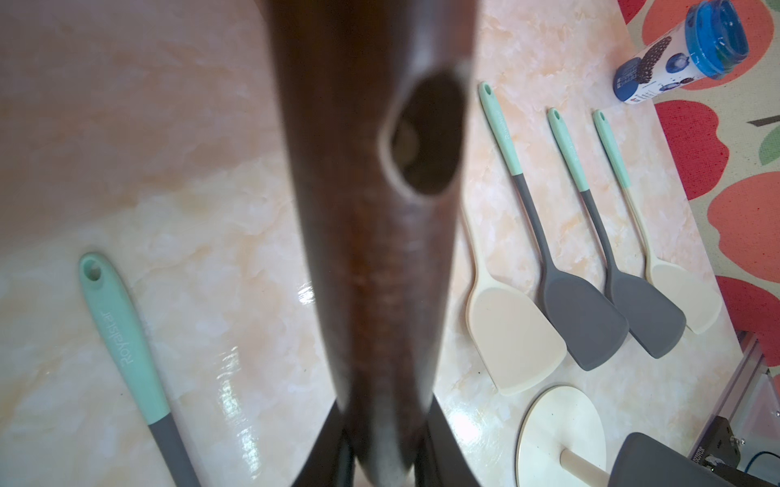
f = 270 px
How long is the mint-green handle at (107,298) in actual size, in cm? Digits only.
10.9

